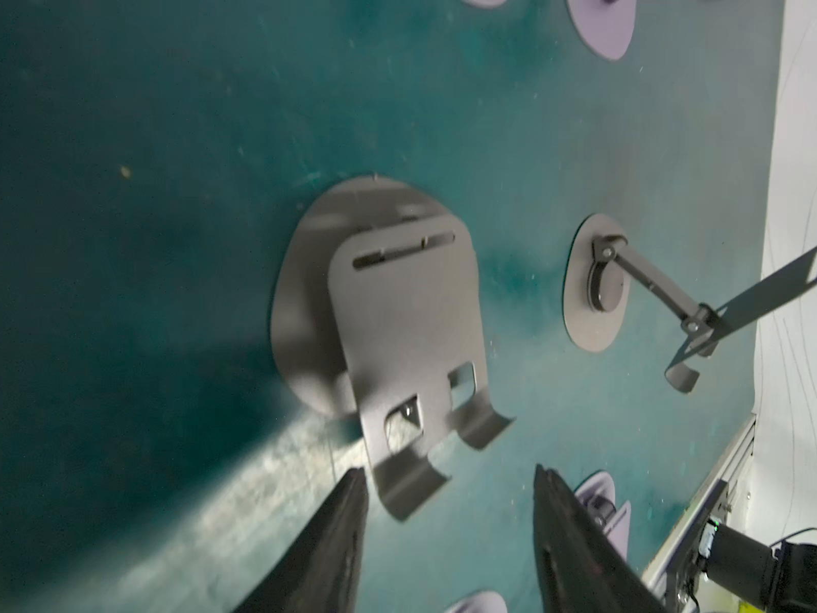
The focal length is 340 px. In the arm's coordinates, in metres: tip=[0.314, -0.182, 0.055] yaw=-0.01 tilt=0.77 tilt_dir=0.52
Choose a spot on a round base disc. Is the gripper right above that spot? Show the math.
Round base disc: at (366, 203)
Going straight down, the gripper lands at: (402, 448)
Error right in the image ≈ -0.003 m
Error up in the image ≈ 0.077 m
Image right, in the arm's axes = (cos(yaw), sin(yaw)) = (cos(-0.01), sin(-0.01)) = (1.000, -0.010)
Image up, in the arm's axes = (-sin(yaw), cos(yaw)) = (0.010, 1.000)
Move = error right · image right + error up · image up = -0.003 · (1.000, -0.010) + 0.077 · (0.010, 1.000) = (-0.002, 0.077) m
Goal = tip + move = (0.314, -0.182) + (-0.002, 0.077) = (0.312, -0.105) m
Length of the move = √((-0.002)² + 0.077²) = 0.077 m
Lined up (within 0.02 m)? 0.077 ≥ 0.02, so no
